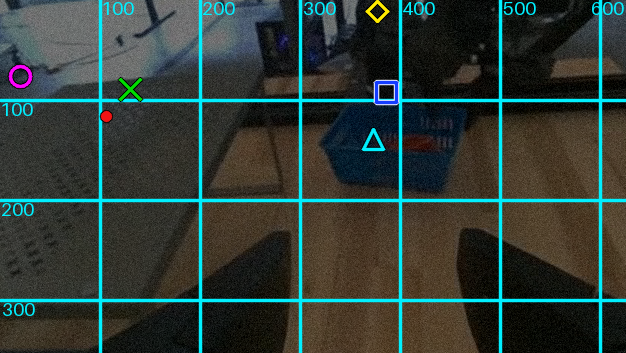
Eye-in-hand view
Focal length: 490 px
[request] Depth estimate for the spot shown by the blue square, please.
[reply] about 68.1cm
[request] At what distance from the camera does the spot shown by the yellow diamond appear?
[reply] about 60.0cm
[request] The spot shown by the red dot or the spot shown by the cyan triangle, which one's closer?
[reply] the spot shown by the red dot
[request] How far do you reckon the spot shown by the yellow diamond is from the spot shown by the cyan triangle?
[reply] about 16.2cm
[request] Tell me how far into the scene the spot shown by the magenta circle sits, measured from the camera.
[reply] about 386.8cm
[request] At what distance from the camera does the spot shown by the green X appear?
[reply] about 51.0cm
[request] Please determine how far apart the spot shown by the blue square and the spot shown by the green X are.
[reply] about 33.9cm
